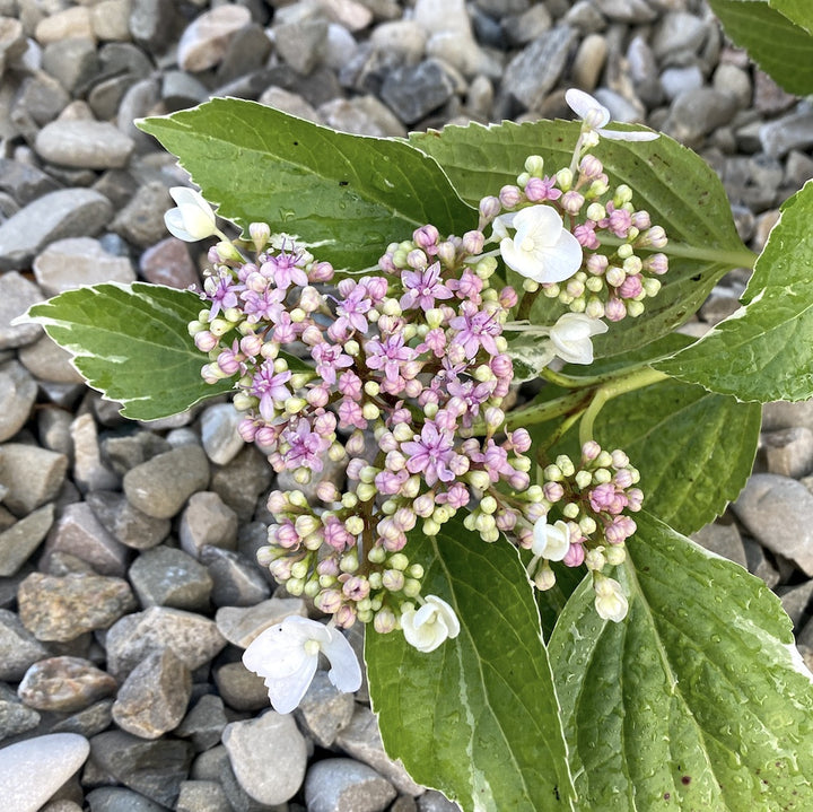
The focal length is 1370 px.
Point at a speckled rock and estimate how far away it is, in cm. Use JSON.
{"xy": [159, 637], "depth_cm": 32.5}
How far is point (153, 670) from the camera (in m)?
0.32
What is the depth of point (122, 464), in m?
0.35
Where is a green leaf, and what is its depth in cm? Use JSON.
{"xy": [650, 185], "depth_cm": 32.2}
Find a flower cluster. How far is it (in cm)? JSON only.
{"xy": [424, 400], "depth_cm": 26.6}
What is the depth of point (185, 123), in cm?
29.2
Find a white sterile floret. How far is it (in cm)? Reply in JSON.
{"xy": [300, 660], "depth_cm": 27.0}
